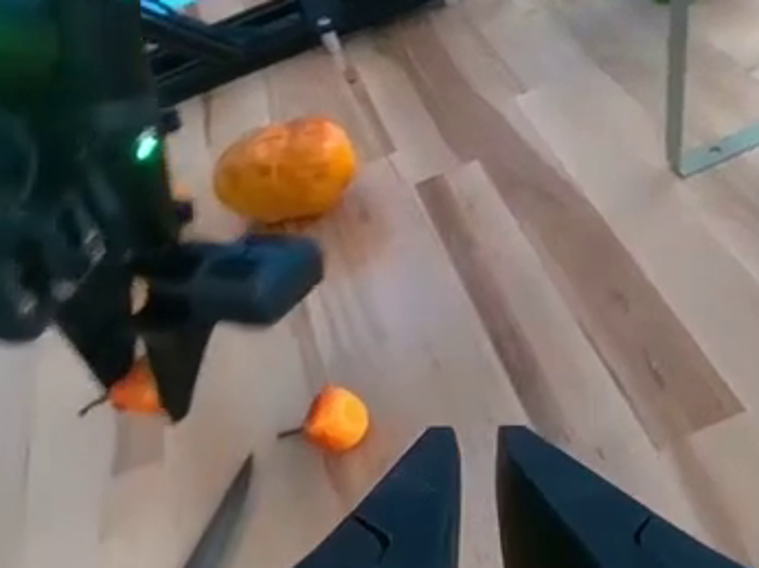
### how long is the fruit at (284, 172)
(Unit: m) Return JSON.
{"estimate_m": 0.090}

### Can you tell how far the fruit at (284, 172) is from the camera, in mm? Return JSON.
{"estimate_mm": 427}

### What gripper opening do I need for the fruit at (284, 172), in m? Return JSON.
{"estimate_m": 0.059}

